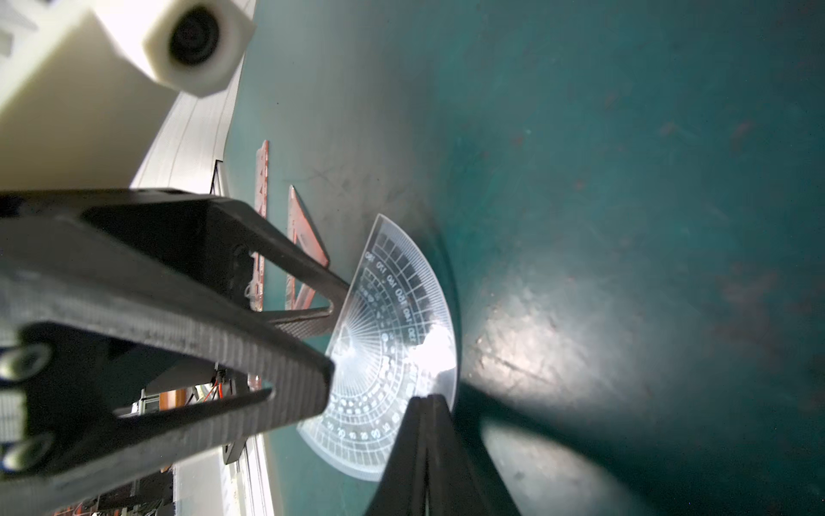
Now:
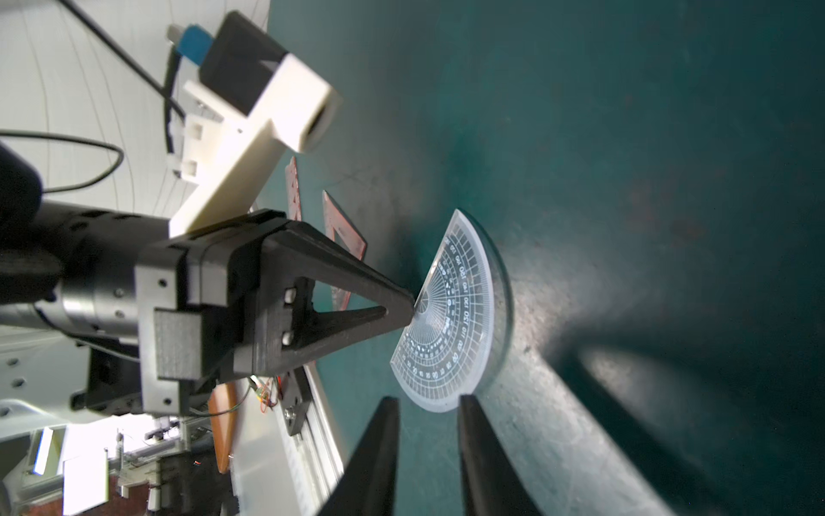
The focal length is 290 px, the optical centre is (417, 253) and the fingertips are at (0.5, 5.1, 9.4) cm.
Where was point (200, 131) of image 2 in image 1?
[10, 43]
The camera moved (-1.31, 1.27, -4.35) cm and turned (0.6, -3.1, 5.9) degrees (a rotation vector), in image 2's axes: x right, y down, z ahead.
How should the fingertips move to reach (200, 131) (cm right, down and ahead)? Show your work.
In image 1: (10, 43)
Lens distortion: small
Without the rotation = (10, 43) rotated by (-0.6, 3.1, -5.9) degrees = (38, 101)
Parallax in x = 38 - 200 = -162 px
Pixels from centre = 38 - 417 = -379 px
Depth = (focal length * move right - pixels from centre * move ahead) / parallax = (290 * (-1.31) - (-379) * (-4.35)) / (-162) = (-379.9 - 1648.65) / (-162) = -2028.55 / (-162) = 12.5 cm
Right of the camera ≈ -9.4 cm
Down from the camera ≈ -4.9 cm
Offset = (right, down, depth) - fingertips = (-9.4, -4.9, 12.5) - (0.5, 5.1, 9.4) = (-9.9, -10.0, 3.1) cm
If I closed now, would that point be between the fingertips? no
